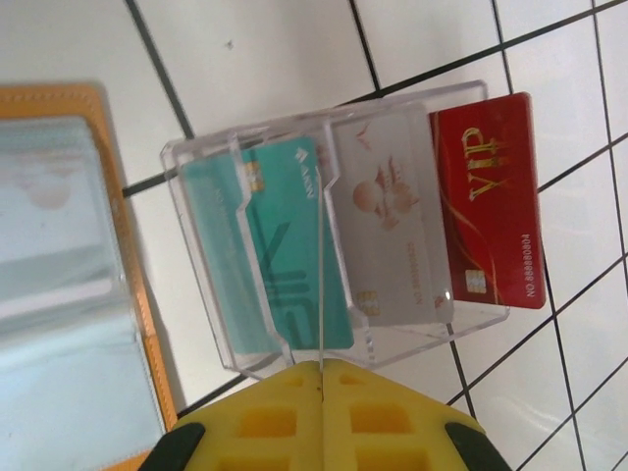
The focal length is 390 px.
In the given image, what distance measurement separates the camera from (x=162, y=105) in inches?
6.17

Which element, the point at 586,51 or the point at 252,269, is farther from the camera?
the point at 586,51

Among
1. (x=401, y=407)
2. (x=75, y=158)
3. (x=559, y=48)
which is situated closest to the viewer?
(x=401, y=407)

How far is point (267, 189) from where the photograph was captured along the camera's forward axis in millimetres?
147

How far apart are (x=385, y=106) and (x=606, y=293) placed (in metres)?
0.303

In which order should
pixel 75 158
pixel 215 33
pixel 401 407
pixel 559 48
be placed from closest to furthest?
pixel 401 407 < pixel 75 158 < pixel 215 33 < pixel 559 48

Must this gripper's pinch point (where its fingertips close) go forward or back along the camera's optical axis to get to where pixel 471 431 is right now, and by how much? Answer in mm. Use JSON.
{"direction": "back", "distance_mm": 33}

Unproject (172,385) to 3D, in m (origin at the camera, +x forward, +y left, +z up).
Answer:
(0.172, 0.063, -0.065)

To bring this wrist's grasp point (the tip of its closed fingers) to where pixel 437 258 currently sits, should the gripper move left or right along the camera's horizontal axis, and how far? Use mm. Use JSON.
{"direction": "right", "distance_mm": 46}

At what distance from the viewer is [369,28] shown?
0.195 metres

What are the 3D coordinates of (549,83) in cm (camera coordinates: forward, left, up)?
(26.2, -16.1, 10.6)

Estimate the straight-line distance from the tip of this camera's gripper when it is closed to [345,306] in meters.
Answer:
0.059

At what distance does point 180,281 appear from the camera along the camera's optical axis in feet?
0.551

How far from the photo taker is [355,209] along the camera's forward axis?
0.505 ft

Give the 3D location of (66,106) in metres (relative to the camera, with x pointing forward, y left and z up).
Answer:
(0.140, 0.090, 0.049)

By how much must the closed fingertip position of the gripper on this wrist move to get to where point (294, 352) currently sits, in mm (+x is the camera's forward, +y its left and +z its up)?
(71, 10, -13)

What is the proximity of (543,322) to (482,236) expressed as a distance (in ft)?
0.574

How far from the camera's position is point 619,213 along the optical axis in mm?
319

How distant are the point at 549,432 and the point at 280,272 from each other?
0.294 meters

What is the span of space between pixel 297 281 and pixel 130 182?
0.257 ft

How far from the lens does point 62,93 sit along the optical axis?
0.139 meters

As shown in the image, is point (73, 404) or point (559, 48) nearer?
point (73, 404)

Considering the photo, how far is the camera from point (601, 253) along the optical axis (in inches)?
12.38

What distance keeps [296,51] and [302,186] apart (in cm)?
7.9

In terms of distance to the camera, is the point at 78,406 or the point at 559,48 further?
the point at 559,48

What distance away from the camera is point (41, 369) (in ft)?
0.464
